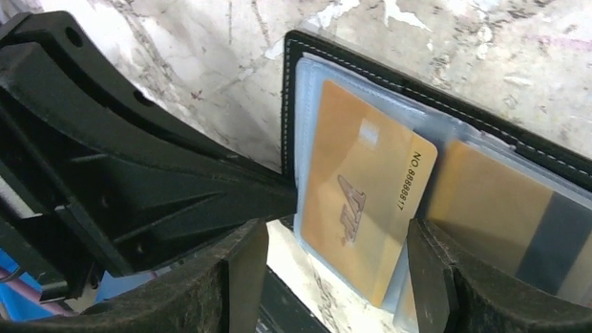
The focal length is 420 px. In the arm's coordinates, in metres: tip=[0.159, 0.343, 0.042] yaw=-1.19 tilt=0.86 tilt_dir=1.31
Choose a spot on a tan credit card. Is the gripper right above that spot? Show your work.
Tan credit card: at (372, 161)
Going straight down, the gripper lands at: (373, 208)
Gap right in the image ≈ -0.001 m
Gap up in the image ≈ 0.020 m
Image right, in the arm's axes = (cos(yaw), sin(yaw)) = (cos(-1.19), sin(-1.19)) = (0.372, -0.928)
Image up, in the arm's axes = (-sin(yaw), cos(yaw)) = (0.928, 0.372)
Move = gap right × image right + gap up × image up = -0.001 × (0.372, -0.928) + 0.020 × (0.928, 0.372) = (0.018, 0.008) m
Target = tip + move = (0.159, 0.343) + (0.018, 0.008) = (0.177, 0.351) m
Distance to move = √(0.018² + 0.008²) = 0.01970 m
Lined up (within 0.02 m)? 0.01970 < 0.02, so yes
